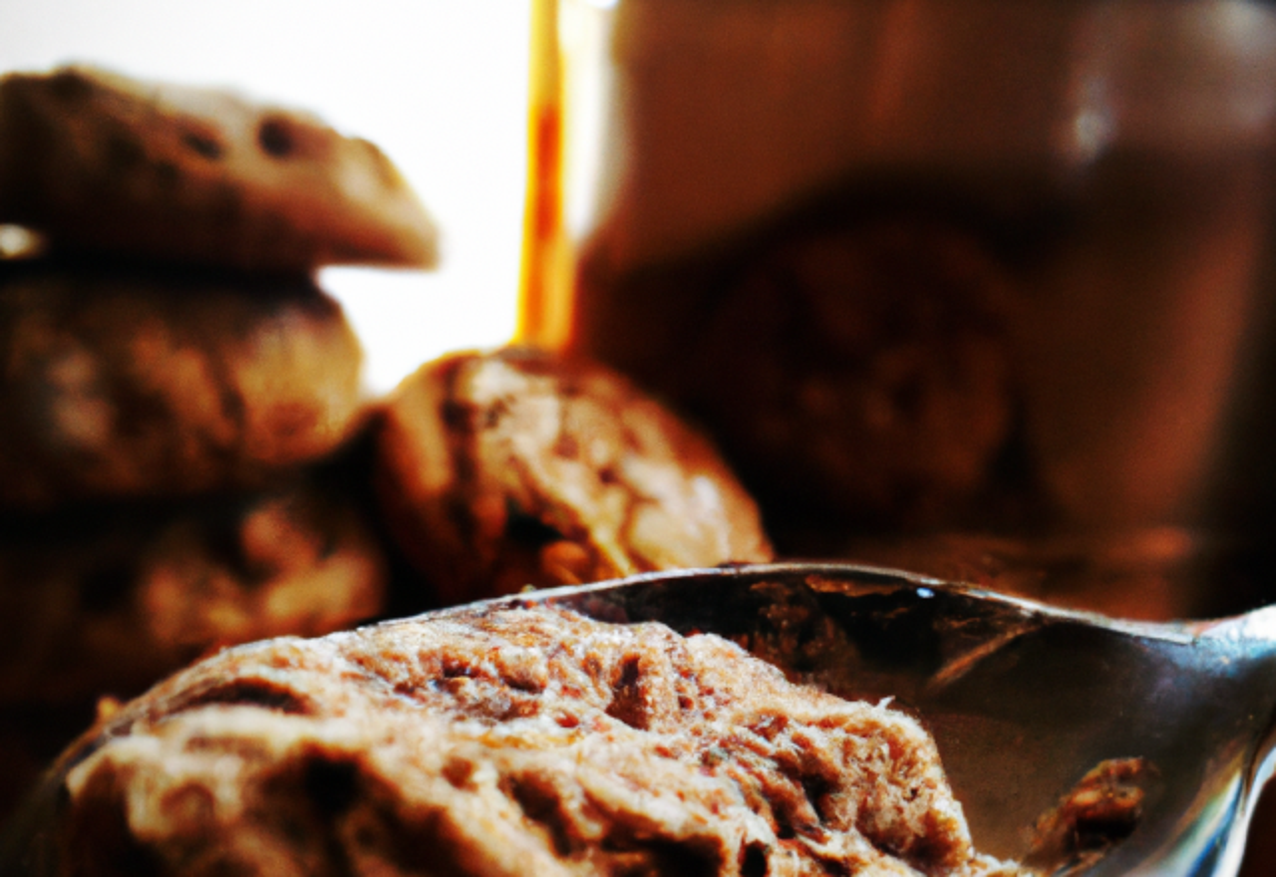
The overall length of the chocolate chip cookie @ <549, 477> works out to 0.045 m.
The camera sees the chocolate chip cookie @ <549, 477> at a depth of 0.095 m.
